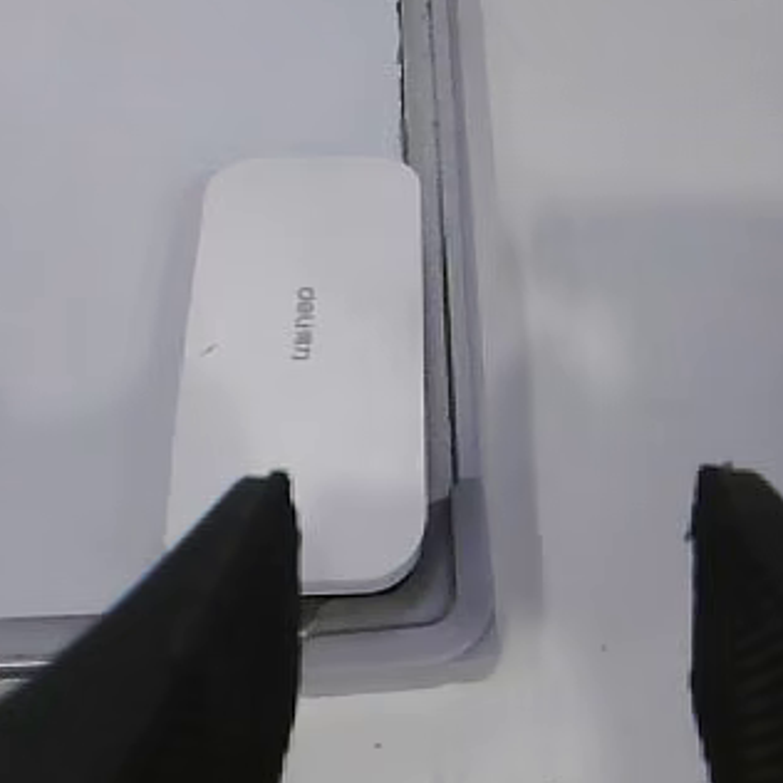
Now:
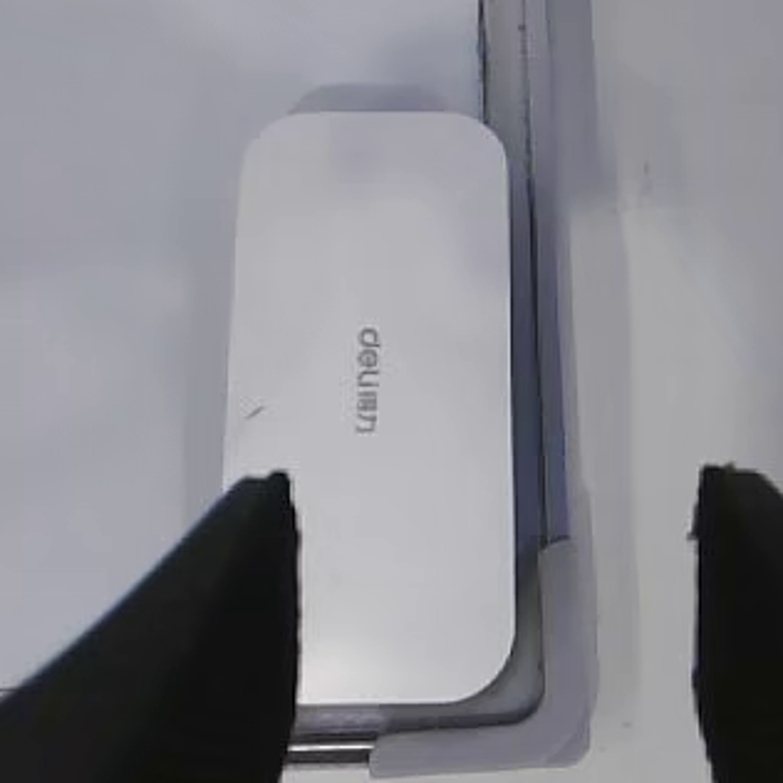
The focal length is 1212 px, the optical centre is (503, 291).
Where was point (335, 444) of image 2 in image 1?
[274, 373]
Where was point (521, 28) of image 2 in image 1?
[435, 125]
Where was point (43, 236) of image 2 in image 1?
[26, 271]
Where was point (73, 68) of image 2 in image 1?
[63, 153]
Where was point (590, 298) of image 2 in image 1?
[495, 317]
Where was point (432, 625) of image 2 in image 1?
[355, 510]
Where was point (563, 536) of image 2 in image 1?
[474, 477]
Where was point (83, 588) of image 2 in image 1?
[36, 543]
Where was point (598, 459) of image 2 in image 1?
[504, 438]
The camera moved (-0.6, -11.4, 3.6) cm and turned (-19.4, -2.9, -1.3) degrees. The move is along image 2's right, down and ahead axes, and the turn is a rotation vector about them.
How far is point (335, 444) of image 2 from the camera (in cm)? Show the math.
In image 1: (274, 373)
Lens distortion: small
Without the rotation = (274, 373) rotated by (19.4, 2.9, 1.3) degrees = (333, -50)
Disparity in y = -50 - 444 = -494 px
Pixels from centre = -50 - 291 = -341 px
Depth = (focal length * move down - pixels from centre * move ahead) / disparity = (1212 * (-11.4) - (-341) * 3.6) / (-494) = (-13816.8 - (-1227.6)) / (-494) = -12589.2 / (-494) = 25.5 cm
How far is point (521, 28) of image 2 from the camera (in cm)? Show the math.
In image 1: (435, 125)
Lens distortion: small
Without the rotation = (435, 125) rotated by (19.4, 2.9, 1.3) degrees = (502, -332)
Disparity in y = -332 - 28 = -360 px
Pixels from centre = -332 - 291 = -623 px
Depth = (focal length * move down - pixels from centre * move ahead) / disparity = (1212 * (-11.4) - (-623) * 3.6) / (-360) = (-13816.8 - (-2242.8)) / (-360) = -11574 / (-360) = 32.1 cm
